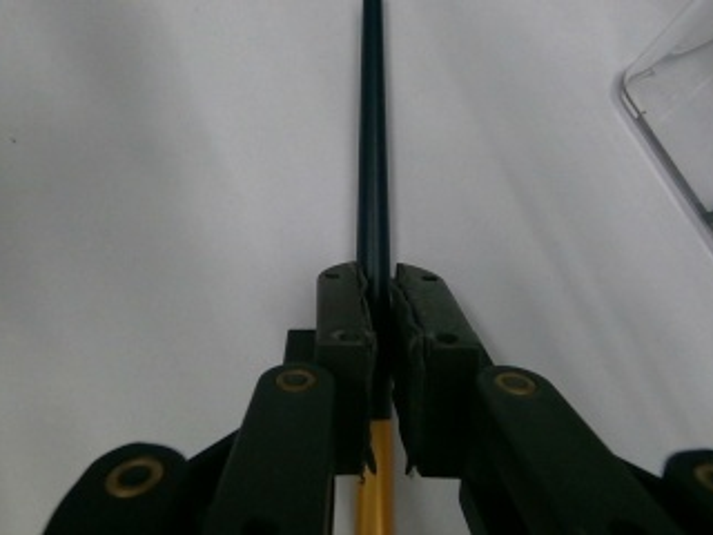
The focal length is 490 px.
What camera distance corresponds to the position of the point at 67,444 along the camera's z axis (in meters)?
0.101

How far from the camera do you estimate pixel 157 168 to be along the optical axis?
0.117m

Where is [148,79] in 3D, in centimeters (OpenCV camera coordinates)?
(-5.4, -4.9, 12.2)

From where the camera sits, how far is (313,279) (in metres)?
0.112

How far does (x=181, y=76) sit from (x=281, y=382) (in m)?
0.094

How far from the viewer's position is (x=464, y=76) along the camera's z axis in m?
0.127

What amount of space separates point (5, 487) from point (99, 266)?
51 mm

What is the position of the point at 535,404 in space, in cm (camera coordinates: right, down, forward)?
(2.3, 1.8, 6.3)

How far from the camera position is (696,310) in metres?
0.116

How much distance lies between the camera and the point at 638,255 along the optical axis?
0.118 m

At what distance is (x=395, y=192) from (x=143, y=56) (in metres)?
0.075

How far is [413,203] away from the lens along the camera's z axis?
118mm

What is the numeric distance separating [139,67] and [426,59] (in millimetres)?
75

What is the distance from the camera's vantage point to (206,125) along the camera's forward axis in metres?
0.120

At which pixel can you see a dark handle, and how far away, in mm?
(373, 134), 119 mm
